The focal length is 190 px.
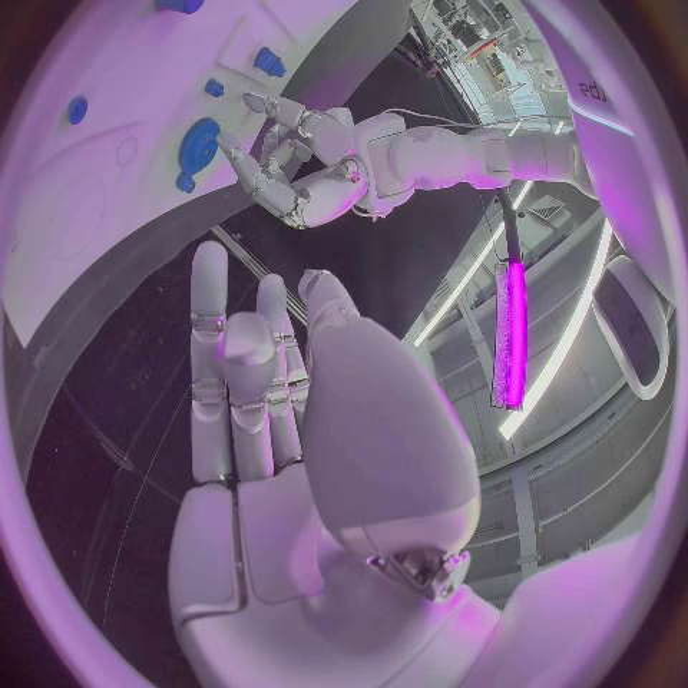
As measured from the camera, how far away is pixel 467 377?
2.531 metres

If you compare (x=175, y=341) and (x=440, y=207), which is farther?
(x=440, y=207)

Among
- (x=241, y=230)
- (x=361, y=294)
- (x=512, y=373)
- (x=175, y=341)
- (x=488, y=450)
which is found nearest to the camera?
(x=512, y=373)

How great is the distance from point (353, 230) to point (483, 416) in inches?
102.42

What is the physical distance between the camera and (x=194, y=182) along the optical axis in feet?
0.570

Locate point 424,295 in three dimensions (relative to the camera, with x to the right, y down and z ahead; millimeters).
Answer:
(669, -293, 1389)

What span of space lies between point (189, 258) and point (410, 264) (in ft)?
4.448

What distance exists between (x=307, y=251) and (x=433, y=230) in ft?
2.854

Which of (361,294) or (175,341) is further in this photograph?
(361,294)

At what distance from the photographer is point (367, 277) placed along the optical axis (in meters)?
1.283

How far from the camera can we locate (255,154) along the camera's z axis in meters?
0.296

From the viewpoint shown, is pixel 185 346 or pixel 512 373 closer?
pixel 512 373

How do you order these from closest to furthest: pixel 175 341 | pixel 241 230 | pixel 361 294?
pixel 175 341
pixel 241 230
pixel 361 294

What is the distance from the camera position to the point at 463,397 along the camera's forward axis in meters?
2.511

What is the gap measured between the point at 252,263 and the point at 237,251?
11.4 cm

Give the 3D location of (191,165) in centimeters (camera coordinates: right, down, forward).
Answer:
(-17.6, -17.1, 15.4)

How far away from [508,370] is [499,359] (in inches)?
1.54

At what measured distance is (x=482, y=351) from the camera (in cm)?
203.6

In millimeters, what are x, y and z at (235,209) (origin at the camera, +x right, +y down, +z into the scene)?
(-260, -272, 408)

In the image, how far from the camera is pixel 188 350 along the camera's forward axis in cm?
67.4

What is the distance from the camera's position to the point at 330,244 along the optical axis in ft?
3.796

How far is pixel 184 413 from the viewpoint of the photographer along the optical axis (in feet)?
1.959

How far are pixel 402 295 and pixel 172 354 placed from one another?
1.410 meters
